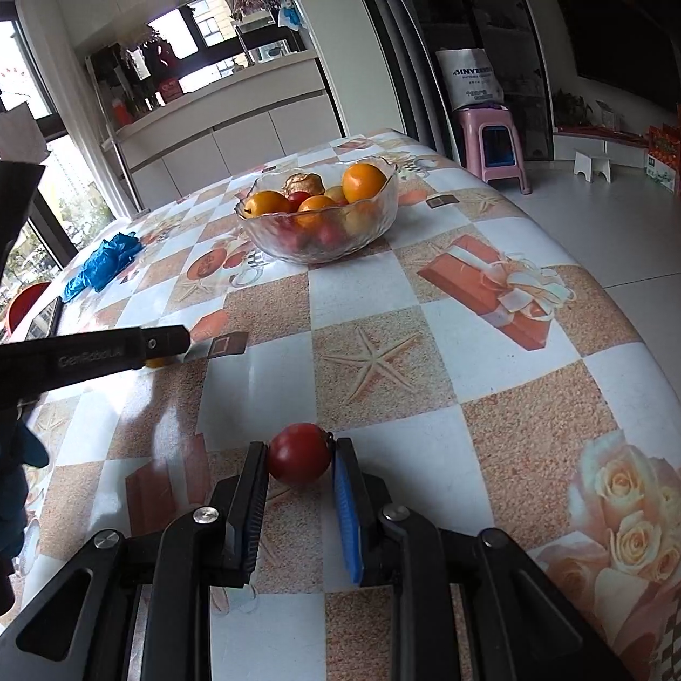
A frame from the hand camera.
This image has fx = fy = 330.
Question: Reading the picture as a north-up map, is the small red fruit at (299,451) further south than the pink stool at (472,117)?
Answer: Yes

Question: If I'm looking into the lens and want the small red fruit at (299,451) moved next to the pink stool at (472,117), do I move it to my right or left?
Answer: Left

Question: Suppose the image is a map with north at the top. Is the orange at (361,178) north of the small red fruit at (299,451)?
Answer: Yes

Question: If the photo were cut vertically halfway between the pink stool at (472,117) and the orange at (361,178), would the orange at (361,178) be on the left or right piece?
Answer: Left

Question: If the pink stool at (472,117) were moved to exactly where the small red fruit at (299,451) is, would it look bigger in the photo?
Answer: Yes

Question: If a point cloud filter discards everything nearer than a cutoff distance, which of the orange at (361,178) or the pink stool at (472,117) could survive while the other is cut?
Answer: The pink stool

